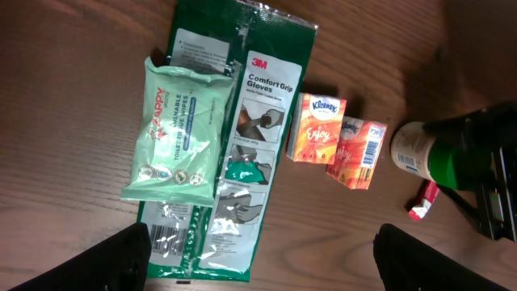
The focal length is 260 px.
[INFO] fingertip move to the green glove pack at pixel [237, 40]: 2 centimeters to the left, 5 centimeters up, 20 centimeters forward
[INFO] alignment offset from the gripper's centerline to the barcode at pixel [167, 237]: 10 centimeters to the left, 13 centimeters down
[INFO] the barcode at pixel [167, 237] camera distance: 27 centimeters
